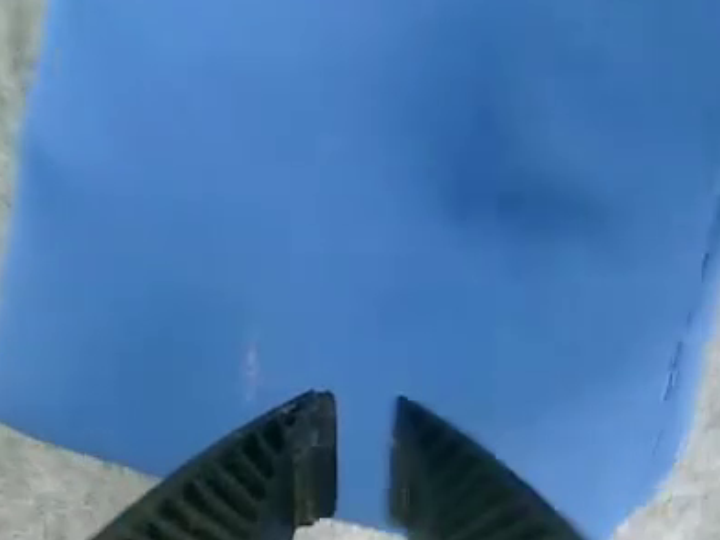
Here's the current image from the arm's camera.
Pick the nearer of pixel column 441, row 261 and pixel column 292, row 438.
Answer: Pixel column 292, row 438
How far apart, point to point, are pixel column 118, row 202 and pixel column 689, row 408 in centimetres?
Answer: 15.8 centimeters
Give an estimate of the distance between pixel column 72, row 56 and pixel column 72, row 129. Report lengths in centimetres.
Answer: 1.6 centimeters
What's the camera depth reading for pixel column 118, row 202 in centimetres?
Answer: 18.9 centimeters
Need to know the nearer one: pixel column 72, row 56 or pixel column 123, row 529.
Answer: Pixel column 123, row 529
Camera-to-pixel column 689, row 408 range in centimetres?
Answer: 22.4 centimeters
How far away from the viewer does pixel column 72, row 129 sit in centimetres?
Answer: 18.5 centimeters
